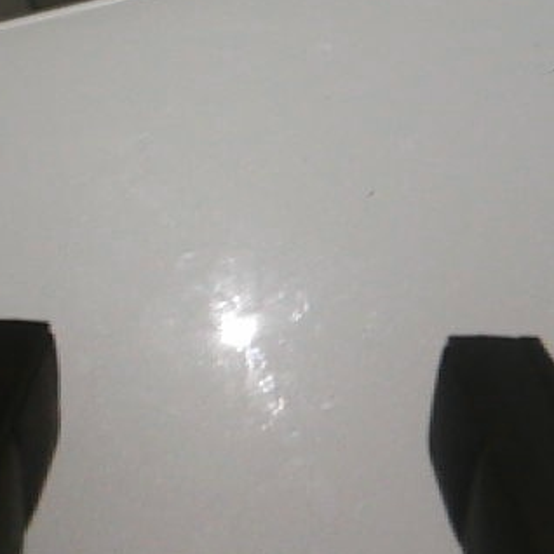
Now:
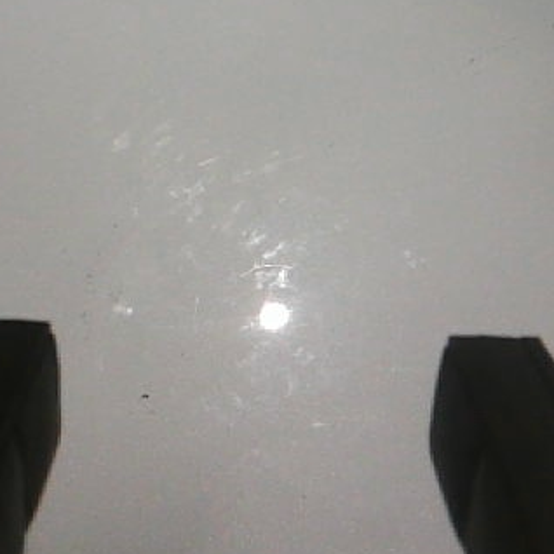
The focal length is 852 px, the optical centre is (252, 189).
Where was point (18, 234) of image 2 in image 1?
out of view
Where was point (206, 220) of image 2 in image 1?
out of view
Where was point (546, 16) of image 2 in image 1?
hidden
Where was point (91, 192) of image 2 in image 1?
out of view
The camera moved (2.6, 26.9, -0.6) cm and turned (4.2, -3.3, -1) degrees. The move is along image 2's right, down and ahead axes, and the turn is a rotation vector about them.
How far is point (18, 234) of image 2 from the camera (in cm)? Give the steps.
Same point in image 1: out of view, so can't triangulate
Depth ≈ 42.4 cm
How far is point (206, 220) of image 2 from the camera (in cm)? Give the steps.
Same point in image 1: out of view, so can't triangulate
Depth ≈ 40.6 cm
